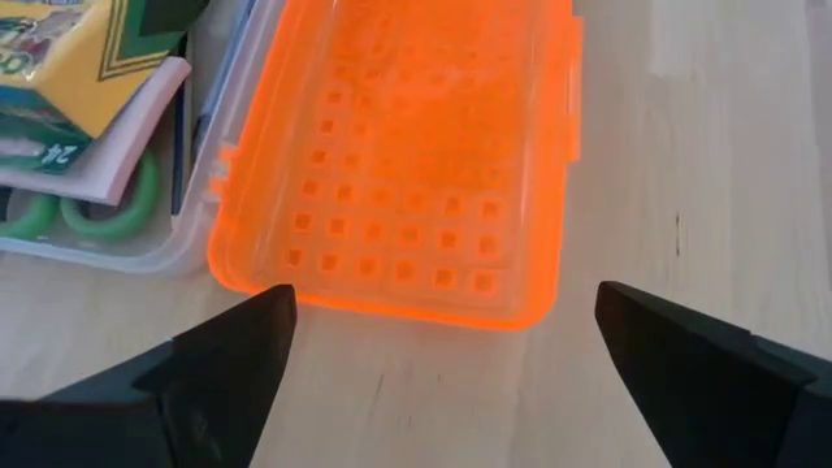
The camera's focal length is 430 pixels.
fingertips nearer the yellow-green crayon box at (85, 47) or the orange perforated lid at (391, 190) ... orange perforated lid
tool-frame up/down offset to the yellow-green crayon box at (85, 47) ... 6.6 cm up
